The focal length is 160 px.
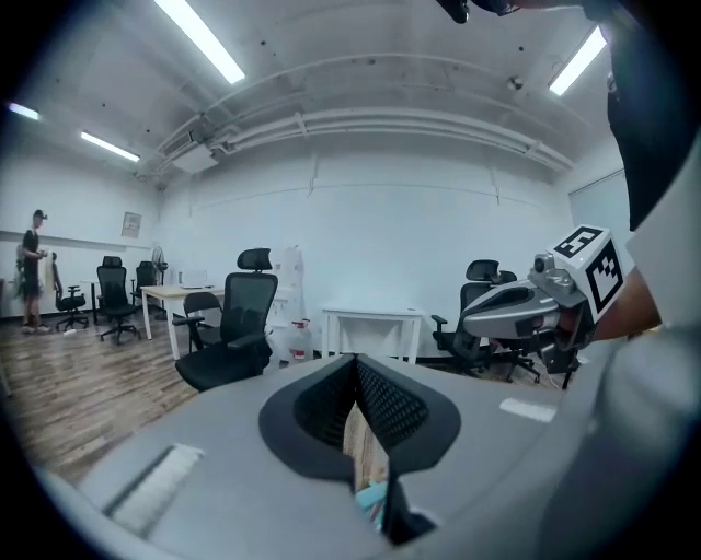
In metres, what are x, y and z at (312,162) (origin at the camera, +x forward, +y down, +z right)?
(1.918, -1.559, -0.526)

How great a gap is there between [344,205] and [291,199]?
0.709 metres

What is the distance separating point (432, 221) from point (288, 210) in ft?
5.791

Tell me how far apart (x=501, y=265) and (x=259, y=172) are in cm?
355.7

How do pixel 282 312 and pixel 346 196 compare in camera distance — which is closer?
pixel 282 312

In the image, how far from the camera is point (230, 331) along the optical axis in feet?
3.466

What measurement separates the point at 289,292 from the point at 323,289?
1.296ft

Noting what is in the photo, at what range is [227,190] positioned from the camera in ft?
6.866

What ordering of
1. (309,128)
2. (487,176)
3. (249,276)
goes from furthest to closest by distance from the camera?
1. (487,176)
2. (309,128)
3. (249,276)

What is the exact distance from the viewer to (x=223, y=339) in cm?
105.1

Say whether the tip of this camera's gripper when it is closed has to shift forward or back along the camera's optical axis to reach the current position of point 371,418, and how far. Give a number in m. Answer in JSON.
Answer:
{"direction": "back", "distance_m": 0.028}

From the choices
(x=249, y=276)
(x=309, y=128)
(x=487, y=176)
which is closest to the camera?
(x=249, y=276)

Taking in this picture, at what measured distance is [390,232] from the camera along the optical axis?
5.932 ft

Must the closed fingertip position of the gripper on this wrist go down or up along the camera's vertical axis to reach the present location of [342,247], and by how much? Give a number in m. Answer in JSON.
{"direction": "up", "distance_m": 0.407}

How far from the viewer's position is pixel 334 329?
6.032 ft

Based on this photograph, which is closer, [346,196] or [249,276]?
[249,276]

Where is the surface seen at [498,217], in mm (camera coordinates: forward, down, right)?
(1640, -792, 1892)

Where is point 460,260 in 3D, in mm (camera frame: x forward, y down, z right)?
(1715, -203, 1261)

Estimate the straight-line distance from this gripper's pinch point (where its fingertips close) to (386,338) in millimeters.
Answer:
1875

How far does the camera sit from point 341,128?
1.509 meters

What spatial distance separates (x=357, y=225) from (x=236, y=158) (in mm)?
2482

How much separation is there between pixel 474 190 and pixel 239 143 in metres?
3.161

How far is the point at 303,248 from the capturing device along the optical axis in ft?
6.351

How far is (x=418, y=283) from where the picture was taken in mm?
1778

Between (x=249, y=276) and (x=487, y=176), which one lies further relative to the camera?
(x=487, y=176)

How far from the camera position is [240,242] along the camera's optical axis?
2.055 m

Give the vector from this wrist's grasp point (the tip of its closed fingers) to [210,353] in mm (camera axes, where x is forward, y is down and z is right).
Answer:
(750, 461, -964)
